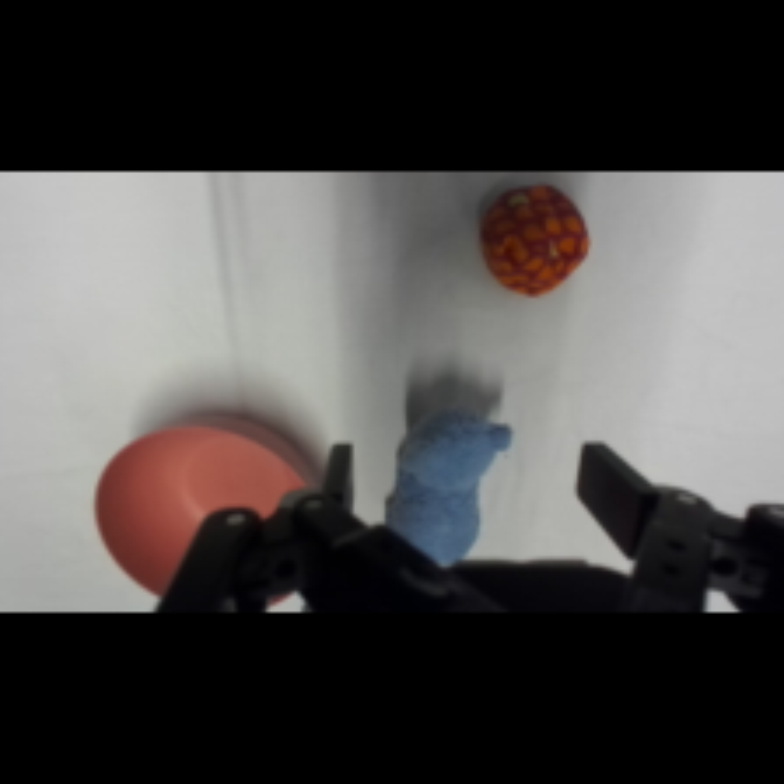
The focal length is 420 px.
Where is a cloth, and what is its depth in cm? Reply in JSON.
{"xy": [446, 481], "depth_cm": 29.3}
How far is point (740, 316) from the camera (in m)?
0.315
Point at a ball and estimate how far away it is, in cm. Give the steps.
Location: (533, 239)
Edges: (495, 201), (569, 275)
Size in the image = √((569 − 495)² + (275 − 201)²) = 105 px
Actual size ≈ 6.6 cm
Depth = focal length × actual size ÷ size in the image = 420 × 6.6 ÷ 105 = 26.4 cm
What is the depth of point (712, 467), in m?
0.361
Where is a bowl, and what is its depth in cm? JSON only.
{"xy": [183, 509], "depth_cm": 37.8}
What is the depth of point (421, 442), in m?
0.288
